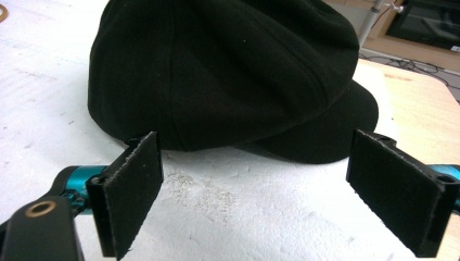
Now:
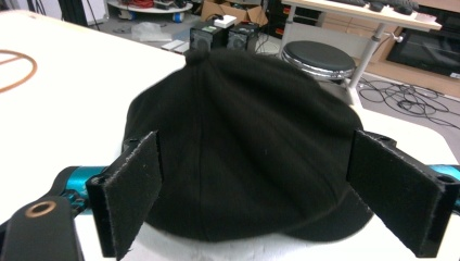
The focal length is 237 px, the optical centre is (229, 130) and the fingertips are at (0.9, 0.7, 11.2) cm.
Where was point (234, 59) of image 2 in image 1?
out of view
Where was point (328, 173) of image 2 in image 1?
[316, 67]
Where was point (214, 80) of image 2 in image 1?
out of view
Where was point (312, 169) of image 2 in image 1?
[299, 61]
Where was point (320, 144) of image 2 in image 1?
[308, 42]
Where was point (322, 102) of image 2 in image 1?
[311, 5]
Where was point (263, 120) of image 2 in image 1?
[241, 11]
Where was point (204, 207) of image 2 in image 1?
[175, 102]
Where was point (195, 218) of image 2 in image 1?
[167, 119]
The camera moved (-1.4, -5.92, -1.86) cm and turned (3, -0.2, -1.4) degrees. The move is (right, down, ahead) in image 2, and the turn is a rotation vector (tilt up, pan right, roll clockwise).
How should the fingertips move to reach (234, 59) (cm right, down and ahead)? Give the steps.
Match in image 1: out of view, so can't triangulate
Depth ≈ 19.0 cm
Right of the camera = (x - centre x) × depth / focal length = (234 - 229) × 19.0 / 237 = 0.4 cm
Down from the camera = (y - centre y) × depth / focal length = (59 - 130) × 19.0 / 237 = -5.7 cm
From the fingertips = (right, down, depth) - fingertips = (0.4, -5.7, 19.0) - (0.9, 0.7, 11.2) = (-0.5, -6.4, 7.8) cm
Is that point where the fingertips would close? no
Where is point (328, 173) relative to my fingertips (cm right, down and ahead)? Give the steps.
Match in image 1: (316, 67)
Lens distortion: small
Corrected for the turn = (316, 67) rotated by (-3, 0.2, 1.4) degrees = (317, 82)
Parallax in y = 82 - 173 = -91 px
Pixels from centre = 82 - 130 = -48 px
Depth = (focal length × move down - pixels from centre × move ahead) / parallax = (237 × (-5.92) - (-48) × (-1.86)) / (-91) = (-1403.04 - 89.28) / (-91) = -1492.32 / (-91) = 16.4 cm
Right of the camera = (x - centre x) × depth / focal length = (328 - 229) × 16.4 / 237 = 6.9 cm
Down from the camera = (y - centre y) × depth / focal length = (173 - 130) × 16.4 / 237 = 3.0 cm
From the fingertips = (right, down, depth) - fingertips = (6.9, 3.0, 16.4) - (0.9, 0.7, 11.2) = (6.0, 2.3, 5.2) cm
Is that point where the fingertips would close? no
